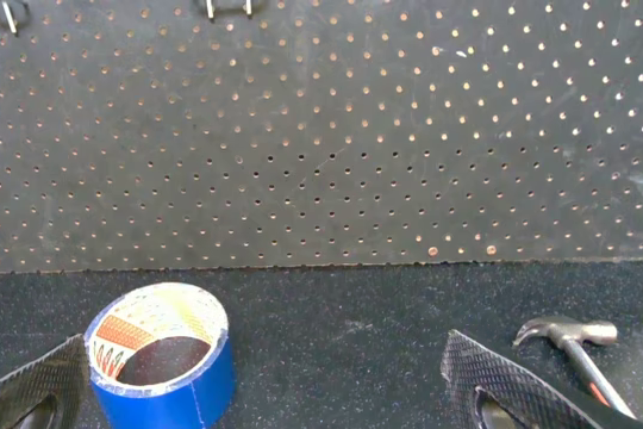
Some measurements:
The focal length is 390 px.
1. Which is horizontally closer to the right edge of the image, the steel-headed hammer near x=566, y=340 or the blue tape roll near x=161, y=350?
the steel-headed hammer
2. From which side of the photo should a sideways-moving cover start so that the steel-headed hammer near x=566, y=340 stays visible longer than the blue tape roll near x=161, y=350, left or right?
left
